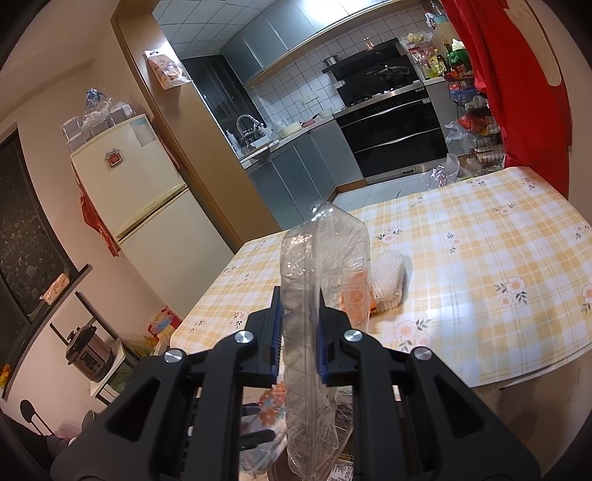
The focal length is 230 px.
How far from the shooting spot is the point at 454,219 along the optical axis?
1.486 ft

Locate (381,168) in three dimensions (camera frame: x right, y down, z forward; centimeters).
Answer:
(82.5, -66.9, 202.8)

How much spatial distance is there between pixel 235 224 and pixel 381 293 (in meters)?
0.998

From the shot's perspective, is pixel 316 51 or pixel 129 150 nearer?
pixel 129 150

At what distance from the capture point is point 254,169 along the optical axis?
1497mm

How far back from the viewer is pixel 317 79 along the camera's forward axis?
218.0cm

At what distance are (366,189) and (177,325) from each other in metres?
1.997

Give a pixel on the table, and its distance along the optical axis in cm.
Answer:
(481, 266), 31.5 cm

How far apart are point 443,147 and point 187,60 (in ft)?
9.415

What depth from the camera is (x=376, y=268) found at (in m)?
0.417

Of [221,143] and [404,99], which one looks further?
[404,99]

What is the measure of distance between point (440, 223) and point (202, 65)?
2.953 metres

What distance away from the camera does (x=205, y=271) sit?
3.639 ft

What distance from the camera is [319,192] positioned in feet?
6.885

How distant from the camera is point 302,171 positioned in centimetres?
192.9

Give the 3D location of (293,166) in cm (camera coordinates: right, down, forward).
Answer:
(-2.0, -59.4, 184.5)

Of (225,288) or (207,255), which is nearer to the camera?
(225,288)

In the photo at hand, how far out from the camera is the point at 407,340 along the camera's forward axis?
0.300 m

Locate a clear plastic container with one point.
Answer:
(299, 296)
